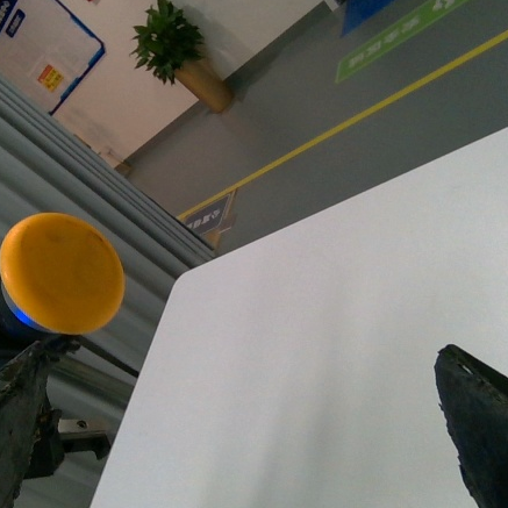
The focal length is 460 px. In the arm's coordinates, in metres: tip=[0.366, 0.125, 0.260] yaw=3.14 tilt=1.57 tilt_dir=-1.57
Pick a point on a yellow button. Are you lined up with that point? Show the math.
Yellow button: at (61, 273)
Where the gripper would land, going straight down: right of the image
Offset right in the image ≈ -0.033 m
Offset up in the image ≈ 0.035 m
Image right, in the arm's axes = (cos(yaw), sin(yaw)) = (cos(3.14), sin(3.14)) = (-1.000, 0.002)
Image up, in the arm's axes = (-sin(yaw), cos(yaw)) = (-0.002, -1.000)
Move = offset right * image right + offset up * image up = -0.033 * (-1.000, 0.002) + 0.035 * (-0.002, -1.000) = (0.033, -0.035) m
Target = tip + move = (0.366, 0.125) + (0.033, -0.035) = (0.399, 0.090) m
Length of the move = sqrt(0.033^2 + (-0.035)^2) = 0.048 m
Lined up (within 0.02 m)? 0.048 >= 0.02, so no
